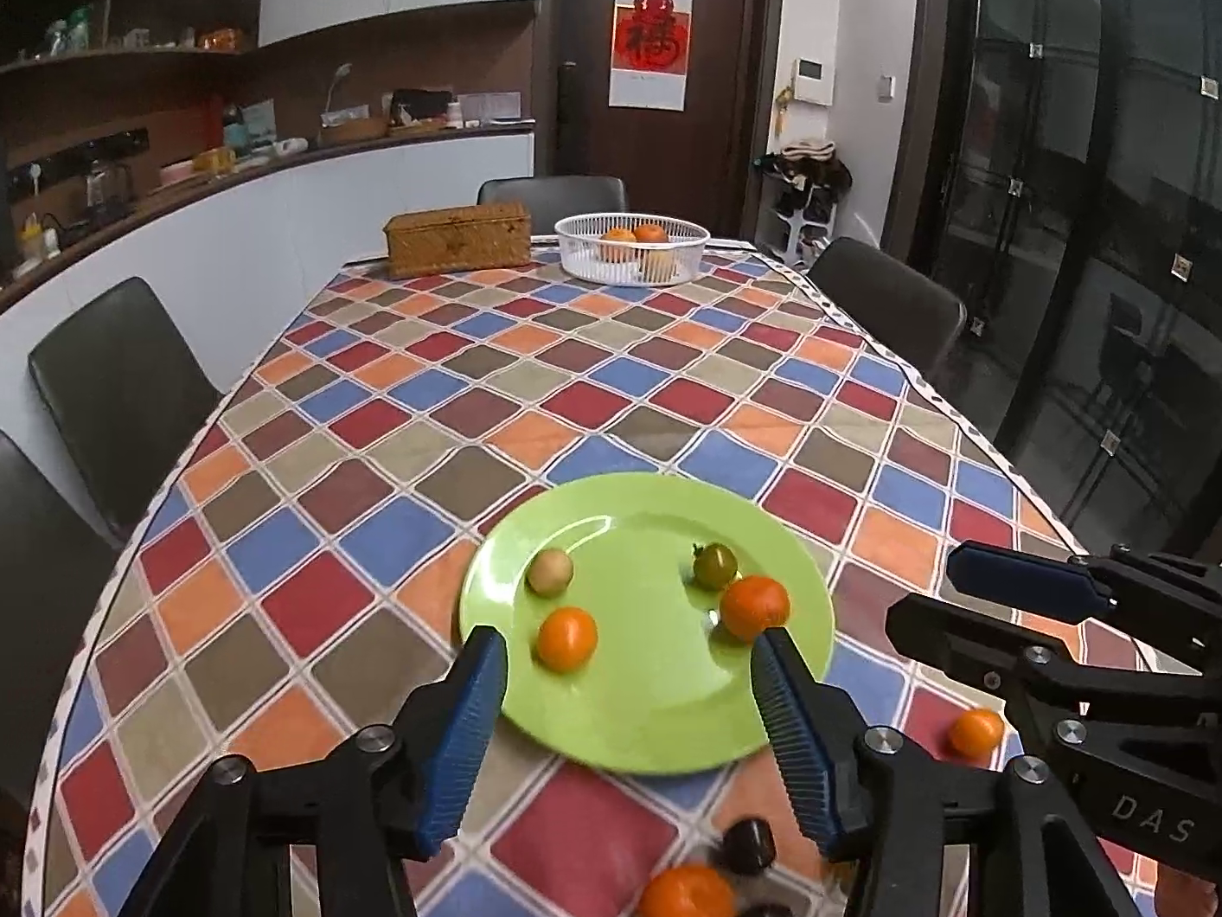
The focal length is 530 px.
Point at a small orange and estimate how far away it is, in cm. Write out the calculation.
Location: (565, 642)
Endpoints: (556, 670), (577, 608)
Apparent size = √((577 − 556)² + (670 − 608)²) = 65 px
Real size ≈ 3.5 cm
Depth = focal length × real size ÷ apparent size = 530 × 3.5 ÷ 65 = 28.5 cm
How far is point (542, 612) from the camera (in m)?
0.31
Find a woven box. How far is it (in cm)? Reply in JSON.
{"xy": [488, 236], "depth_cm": 80.4}
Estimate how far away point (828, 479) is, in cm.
43.5
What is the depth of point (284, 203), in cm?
132.5
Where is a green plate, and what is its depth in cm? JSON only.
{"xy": [661, 697], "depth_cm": 27.2}
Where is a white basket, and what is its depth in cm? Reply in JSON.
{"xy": [613, 263], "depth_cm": 77.9}
